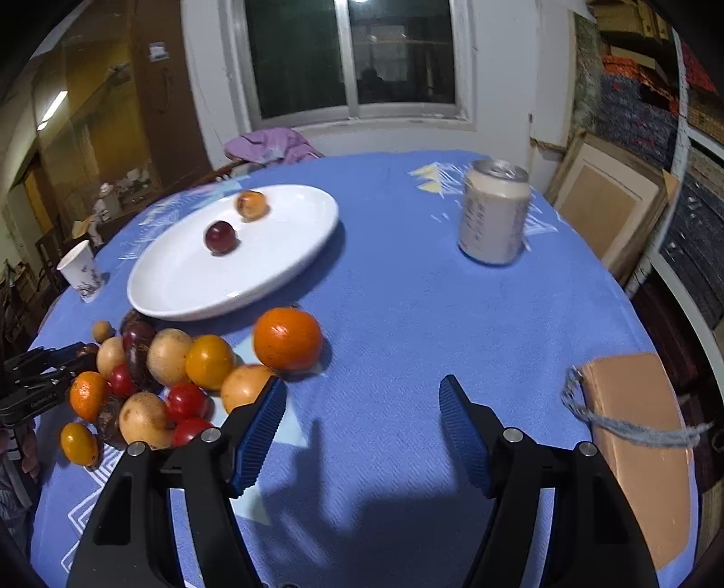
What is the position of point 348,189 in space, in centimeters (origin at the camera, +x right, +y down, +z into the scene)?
(-2.3, -18.0, 39.4)

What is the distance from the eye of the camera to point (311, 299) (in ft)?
0.76

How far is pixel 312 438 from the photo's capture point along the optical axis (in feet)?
0.48

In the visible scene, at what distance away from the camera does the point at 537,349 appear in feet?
0.56

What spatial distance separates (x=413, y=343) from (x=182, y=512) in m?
0.20

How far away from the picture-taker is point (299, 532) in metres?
0.11

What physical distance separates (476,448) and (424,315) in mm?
146

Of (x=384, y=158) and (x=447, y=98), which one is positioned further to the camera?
(x=447, y=98)

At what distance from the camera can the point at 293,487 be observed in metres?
0.13

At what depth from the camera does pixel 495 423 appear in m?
0.07

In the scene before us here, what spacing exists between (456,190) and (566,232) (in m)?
0.17

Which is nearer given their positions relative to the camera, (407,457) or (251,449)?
(251,449)

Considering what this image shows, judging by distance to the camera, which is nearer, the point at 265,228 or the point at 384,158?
the point at 265,228

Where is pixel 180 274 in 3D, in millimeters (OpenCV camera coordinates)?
(-215, -40, 275)

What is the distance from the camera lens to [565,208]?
0.97m

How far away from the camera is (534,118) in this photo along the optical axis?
90.3cm

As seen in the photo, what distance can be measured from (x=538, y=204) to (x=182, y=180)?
1.39 meters

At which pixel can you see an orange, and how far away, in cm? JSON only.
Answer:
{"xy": [287, 339], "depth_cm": 15.6}
